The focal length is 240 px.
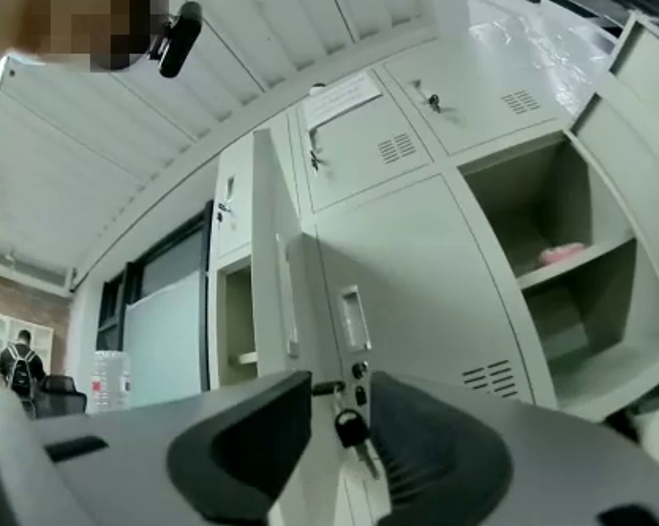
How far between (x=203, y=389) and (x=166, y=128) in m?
1.967

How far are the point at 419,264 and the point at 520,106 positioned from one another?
40.6 cm

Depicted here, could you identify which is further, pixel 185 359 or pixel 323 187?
pixel 185 359

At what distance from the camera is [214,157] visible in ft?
5.355

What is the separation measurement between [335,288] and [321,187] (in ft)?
0.754

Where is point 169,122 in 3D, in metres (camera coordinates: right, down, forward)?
(-1.272, -1.101, 1.520)

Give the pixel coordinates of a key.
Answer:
(353, 432)

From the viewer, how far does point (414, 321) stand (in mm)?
340

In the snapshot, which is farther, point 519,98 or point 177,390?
point 177,390

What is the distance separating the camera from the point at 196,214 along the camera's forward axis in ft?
6.933

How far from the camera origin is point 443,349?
0.310 m

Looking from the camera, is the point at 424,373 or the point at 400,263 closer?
the point at 424,373

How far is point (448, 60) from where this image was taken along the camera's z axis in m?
0.465

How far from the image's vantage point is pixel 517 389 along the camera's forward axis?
247 mm

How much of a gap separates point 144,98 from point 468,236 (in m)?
2.169

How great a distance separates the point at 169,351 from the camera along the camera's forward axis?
1800 millimetres

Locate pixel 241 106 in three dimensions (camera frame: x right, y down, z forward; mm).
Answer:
(-691, -1201, 1581)

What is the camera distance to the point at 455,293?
32.5 centimetres
